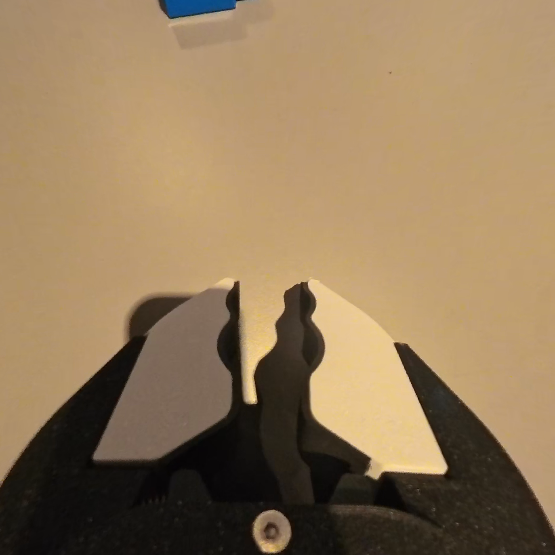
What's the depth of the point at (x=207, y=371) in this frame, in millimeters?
About 79 mm from the camera.

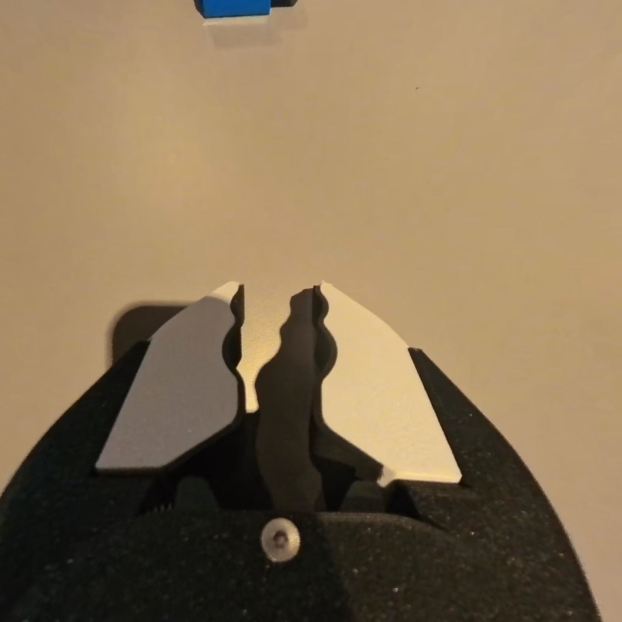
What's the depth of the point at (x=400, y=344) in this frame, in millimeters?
About 95 mm from the camera.

